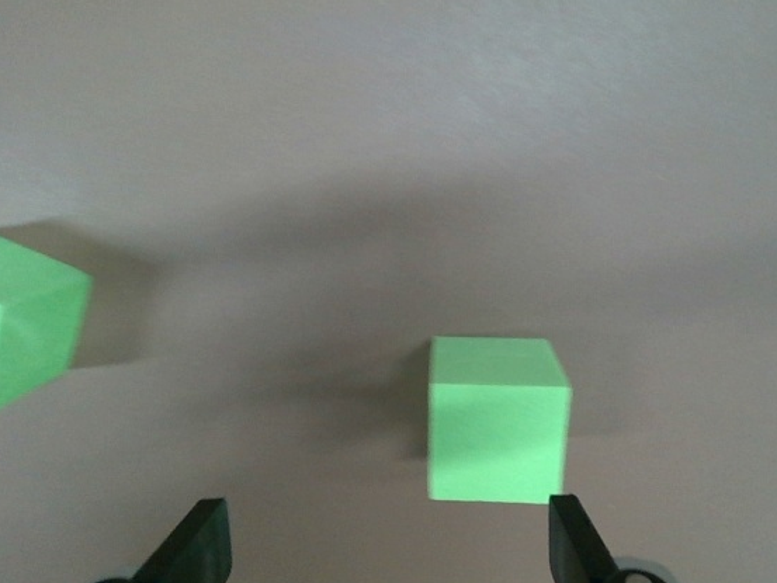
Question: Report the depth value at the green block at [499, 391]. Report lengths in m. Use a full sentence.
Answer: In this image, the depth of the green block at [499, 391] is roughly 0.236 m.

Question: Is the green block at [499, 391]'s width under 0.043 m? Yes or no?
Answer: no

